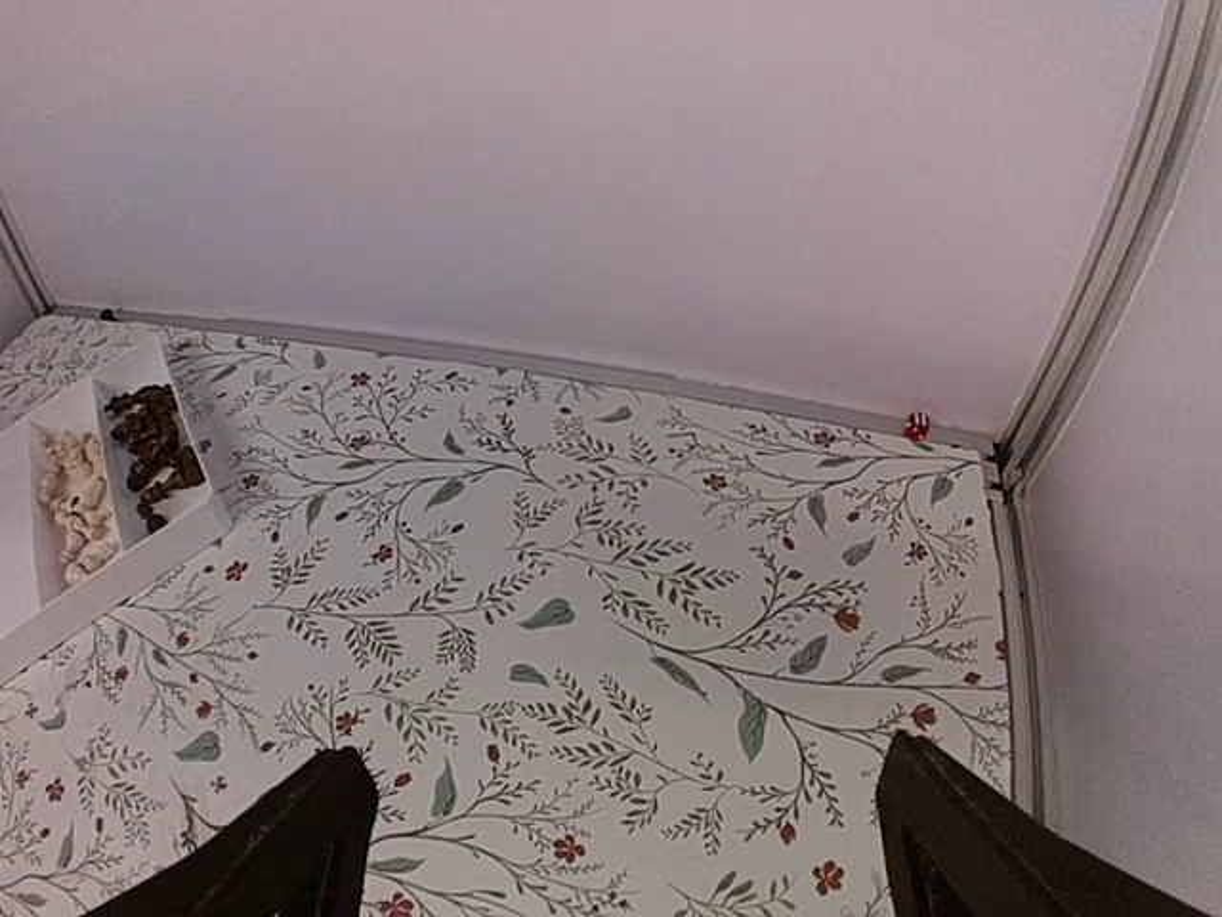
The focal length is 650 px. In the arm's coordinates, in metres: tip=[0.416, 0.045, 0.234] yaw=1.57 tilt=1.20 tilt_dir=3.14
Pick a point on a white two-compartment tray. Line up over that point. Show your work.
White two-compartment tray: pixel (149, 554)
Where the gripper would land: (625, 898)
Offset right in the image ≈ -0.316 m
Offset up in the image ≈ 0.178 m
Image right, in the arm's axes = (cos(yaw), sin(yaw)) = (cos(1.57), sin(1.57)) = (0.001, 1.000)
Image up, in the arm's axes = (-sin(yaw), cos(yaw)) = (-1.000, 0.001)
Move = offset right × image right + offset up × image up = -0.316 × (0.001, 1.000) + 0.178 × (-1.000, 0.001) = (-0.178, -0.316) m
Goal = tip + move = (0.416, 0.045) + (-0.178, -0.316) = (0.238, -0.271) m
Length of the move = √((-0.178)² + (-0.316)²) = 0.363 m
Lined up before moving (within 0.02 m)? 0.363 ≥ 0.02, so no
